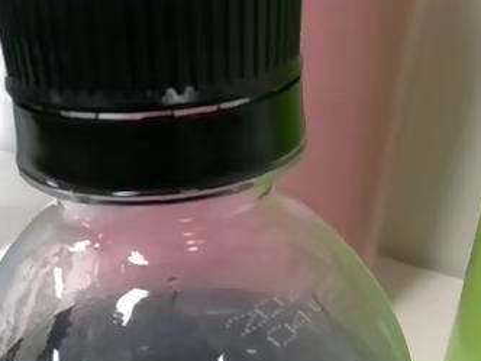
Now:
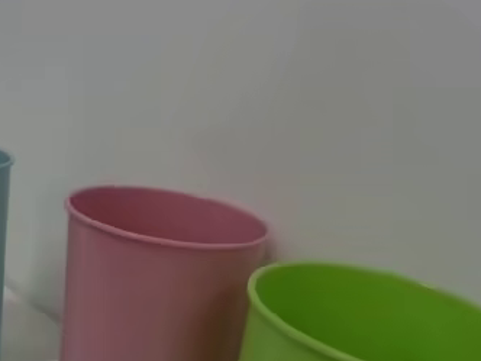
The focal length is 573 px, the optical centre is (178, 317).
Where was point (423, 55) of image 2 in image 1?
out of view
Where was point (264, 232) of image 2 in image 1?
out of view
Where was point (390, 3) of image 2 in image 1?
out of view
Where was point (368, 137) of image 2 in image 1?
out of view
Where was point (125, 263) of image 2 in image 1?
out of view
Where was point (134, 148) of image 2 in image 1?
out of view
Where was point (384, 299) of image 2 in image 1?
out of view
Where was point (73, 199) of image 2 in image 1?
out of view
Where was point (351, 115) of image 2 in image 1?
out of view
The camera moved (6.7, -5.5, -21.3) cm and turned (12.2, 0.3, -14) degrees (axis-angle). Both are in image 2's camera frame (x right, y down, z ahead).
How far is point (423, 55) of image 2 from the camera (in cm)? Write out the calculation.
Match in image 1: out of view, so can't triangulate
Depth ≈ 37.9 cm
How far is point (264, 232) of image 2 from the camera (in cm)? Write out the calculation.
Match in image 1: out of view, so can't triangulate
Depth ≈ 46.6 cm
